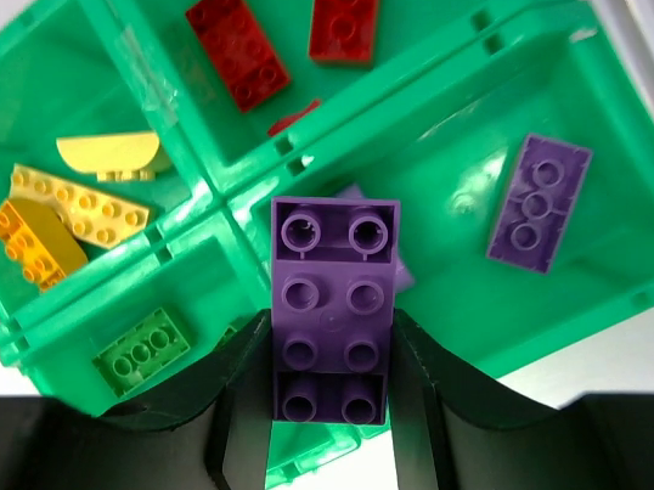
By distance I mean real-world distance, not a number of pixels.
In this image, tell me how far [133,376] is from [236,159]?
0.172 metres

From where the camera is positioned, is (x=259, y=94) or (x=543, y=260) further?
(x=259, y=94)

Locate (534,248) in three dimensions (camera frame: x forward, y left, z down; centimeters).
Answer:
(23.0, -10.0, 0.2)

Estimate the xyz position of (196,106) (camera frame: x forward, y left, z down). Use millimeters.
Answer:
(201, 55, -58)

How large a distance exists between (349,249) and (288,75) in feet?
0.503

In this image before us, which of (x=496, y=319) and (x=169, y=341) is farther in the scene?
(x=169, y=341)

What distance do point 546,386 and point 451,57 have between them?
18.5 cm

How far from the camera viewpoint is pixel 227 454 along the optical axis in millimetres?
83

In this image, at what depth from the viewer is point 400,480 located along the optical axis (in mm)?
116

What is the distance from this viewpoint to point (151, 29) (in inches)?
7.91

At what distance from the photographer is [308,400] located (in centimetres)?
13.2

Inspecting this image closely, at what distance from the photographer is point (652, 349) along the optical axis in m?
0.249

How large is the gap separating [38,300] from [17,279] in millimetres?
72

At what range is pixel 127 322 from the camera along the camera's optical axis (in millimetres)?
290

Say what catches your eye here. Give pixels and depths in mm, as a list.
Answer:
- purple brick [334, 309]: 124 mm
- green brick [141, 351]: 290 mm
- tray [456, 279]: 257 mm

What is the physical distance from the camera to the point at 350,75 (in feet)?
0.838

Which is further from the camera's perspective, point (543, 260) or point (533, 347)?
point (543, 260)

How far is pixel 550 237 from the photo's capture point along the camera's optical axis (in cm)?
22.8
